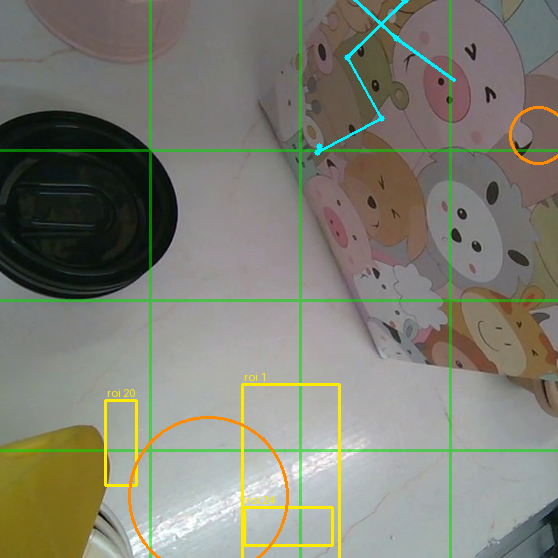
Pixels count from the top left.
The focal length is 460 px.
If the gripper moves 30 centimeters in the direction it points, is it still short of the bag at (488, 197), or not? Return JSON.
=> {"result": false}
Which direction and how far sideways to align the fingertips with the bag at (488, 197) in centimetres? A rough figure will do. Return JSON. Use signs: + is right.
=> {"right_cm": 7}
